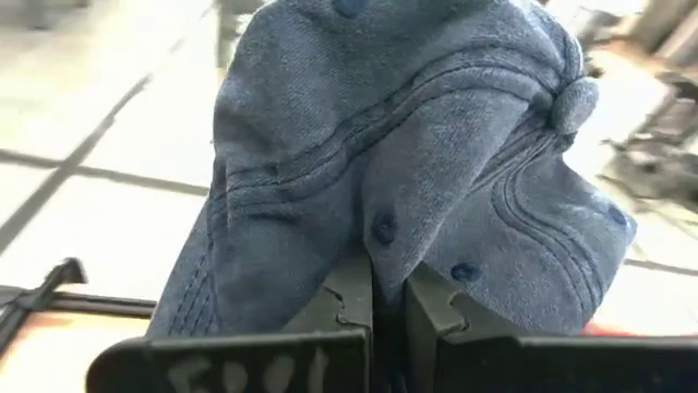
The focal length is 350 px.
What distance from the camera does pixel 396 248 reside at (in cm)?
9.0

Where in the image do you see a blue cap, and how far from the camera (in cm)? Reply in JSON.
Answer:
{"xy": [414, 143], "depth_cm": 9.3}

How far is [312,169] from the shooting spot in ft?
0.336

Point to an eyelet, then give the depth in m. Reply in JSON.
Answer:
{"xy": [385, 227], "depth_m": 0.094}

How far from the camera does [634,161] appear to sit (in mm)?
2883

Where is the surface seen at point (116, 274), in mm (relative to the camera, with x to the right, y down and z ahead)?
(-927, 296, 1375)

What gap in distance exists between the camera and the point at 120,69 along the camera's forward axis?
7.610 feet

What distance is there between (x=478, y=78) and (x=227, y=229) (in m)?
0.082

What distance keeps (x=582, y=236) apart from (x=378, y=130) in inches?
2.75

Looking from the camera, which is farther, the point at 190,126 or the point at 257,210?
the point at 190,126

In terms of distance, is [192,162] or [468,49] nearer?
[468,49]

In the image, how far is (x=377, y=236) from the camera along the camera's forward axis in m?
0.095

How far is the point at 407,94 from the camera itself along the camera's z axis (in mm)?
99

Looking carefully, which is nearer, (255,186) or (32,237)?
(255,186)

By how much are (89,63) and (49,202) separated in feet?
4.015

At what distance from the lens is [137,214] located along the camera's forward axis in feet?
5.238

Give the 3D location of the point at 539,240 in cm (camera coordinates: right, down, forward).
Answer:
(5.6, 1.2, 10.6)

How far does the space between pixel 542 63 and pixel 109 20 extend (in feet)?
11.578

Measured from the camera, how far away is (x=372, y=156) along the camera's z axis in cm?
10.4
